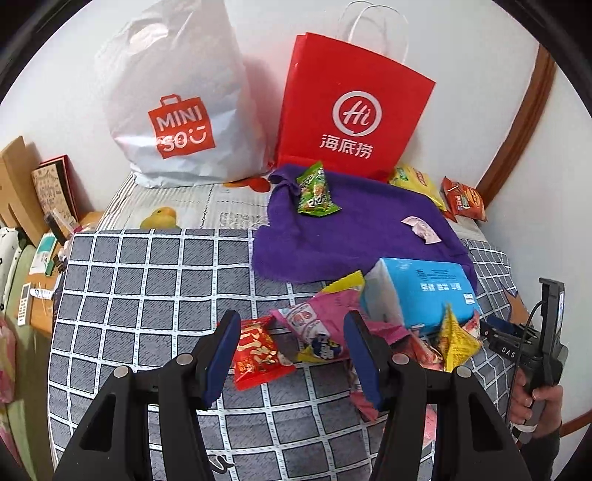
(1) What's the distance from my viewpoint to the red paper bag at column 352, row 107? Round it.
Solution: roughly 30 centimetres
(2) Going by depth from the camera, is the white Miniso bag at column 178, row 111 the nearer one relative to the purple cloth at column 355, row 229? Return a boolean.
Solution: true
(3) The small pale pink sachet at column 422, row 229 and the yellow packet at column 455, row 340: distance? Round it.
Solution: roughly 25 centimetres
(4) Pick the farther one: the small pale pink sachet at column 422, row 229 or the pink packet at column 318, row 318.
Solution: the small pale pink sachet
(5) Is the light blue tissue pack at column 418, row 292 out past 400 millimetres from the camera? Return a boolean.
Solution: false
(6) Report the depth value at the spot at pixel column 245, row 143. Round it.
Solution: roughly 32 centimetres
